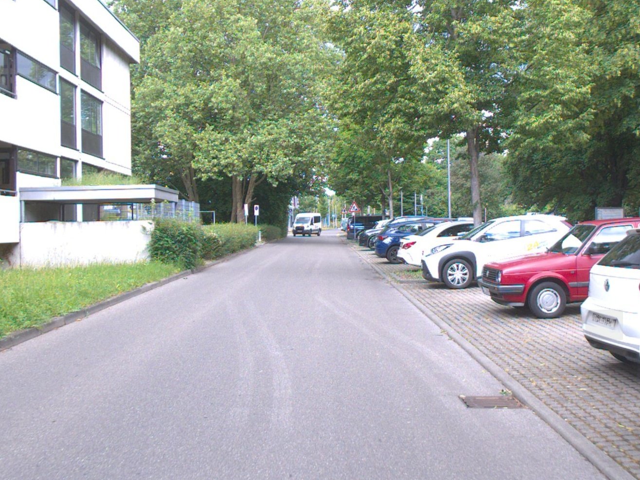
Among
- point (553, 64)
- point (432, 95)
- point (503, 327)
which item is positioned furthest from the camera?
point (553, 64)

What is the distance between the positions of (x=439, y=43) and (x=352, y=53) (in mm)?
2422

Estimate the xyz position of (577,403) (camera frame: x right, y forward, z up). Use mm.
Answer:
(2176, 6613, -1313)

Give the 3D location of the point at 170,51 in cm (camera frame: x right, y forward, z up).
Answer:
(-1024, 5375, 1230)

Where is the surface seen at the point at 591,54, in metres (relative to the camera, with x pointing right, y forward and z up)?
(8.14, 23.29, 5.31)

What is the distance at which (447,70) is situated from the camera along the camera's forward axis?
18.4 meters

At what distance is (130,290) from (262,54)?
37.7 m

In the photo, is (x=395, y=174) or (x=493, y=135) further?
(x=395, y=174)

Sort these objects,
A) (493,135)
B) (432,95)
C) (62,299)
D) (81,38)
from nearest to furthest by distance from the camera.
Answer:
1. (62,299)
2. (432,95)
3. (493,135)
4. (81,38)

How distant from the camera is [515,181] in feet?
144

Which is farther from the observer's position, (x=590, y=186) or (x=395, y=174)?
(x=395, y=174)

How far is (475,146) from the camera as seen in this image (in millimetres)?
20819

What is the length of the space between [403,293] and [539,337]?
716 centimetres

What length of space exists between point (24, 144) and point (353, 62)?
10.3m

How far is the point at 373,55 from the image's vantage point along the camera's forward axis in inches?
756

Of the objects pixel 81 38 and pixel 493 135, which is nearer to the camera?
pixel 493 135

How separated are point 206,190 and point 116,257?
42675 mm

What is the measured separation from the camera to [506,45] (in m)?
18.6

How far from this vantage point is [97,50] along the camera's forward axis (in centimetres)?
3371

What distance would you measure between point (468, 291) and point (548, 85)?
5766 mm

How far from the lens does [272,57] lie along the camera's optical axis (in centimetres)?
5317

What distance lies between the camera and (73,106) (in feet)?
98.9

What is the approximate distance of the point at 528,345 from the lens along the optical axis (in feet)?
31.5
